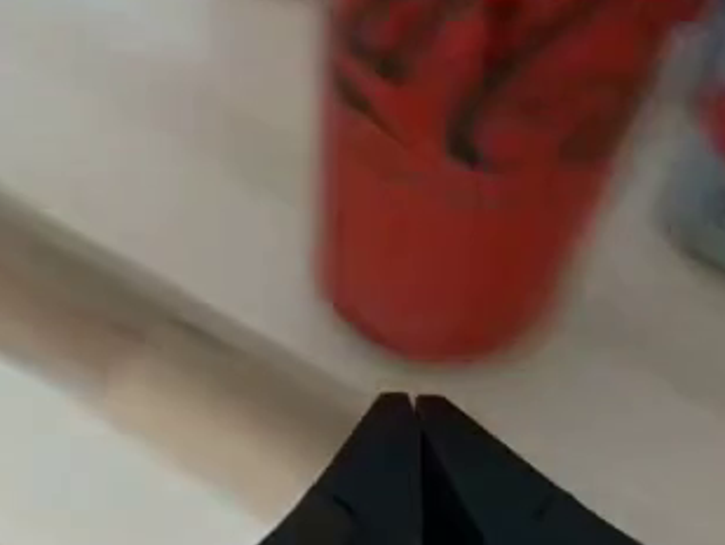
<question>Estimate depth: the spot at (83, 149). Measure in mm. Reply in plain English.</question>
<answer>The distance between the lens and the spot at (83, 149) is 220 millimetres.</answer>
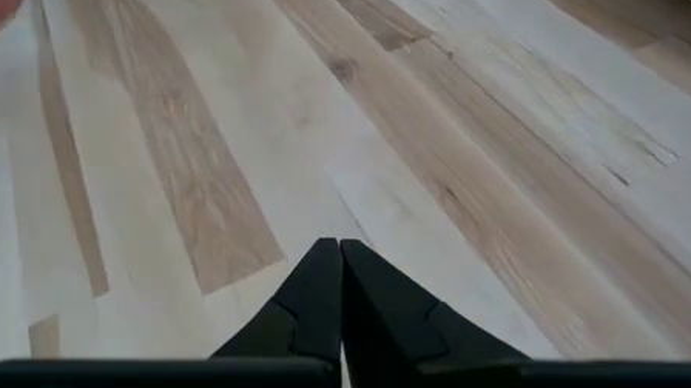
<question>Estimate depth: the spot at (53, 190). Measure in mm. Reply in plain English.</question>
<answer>The distance between the lens and the spot at (53, 190) is 294 millimetres.</answer>
